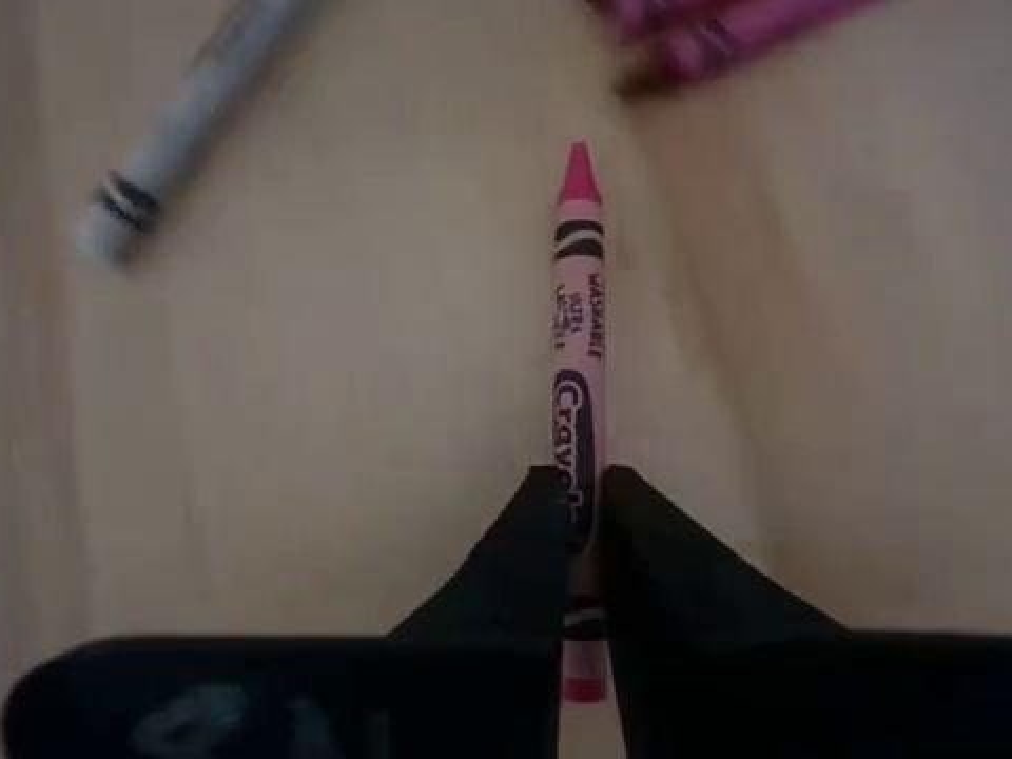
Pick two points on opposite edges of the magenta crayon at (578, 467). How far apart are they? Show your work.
True size ≈ 9.3 cm
Opposite edges: (577, 144), (580, 703)
Size in pixels = √((580 - 577)² + (703 - 144)²) = 559 px
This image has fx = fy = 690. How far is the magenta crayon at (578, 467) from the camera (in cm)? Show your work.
Distance = focal length · true size / size in pixels = 690 · 9.3 / 559 = 11.5 cm
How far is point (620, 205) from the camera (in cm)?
12.5
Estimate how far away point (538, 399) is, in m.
0.118
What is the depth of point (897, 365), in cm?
11.9
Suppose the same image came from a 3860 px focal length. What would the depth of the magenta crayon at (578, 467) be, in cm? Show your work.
Distance = focal length · true size / size in pixels = 3860 · 9.3 / 559 = 64.2 cm
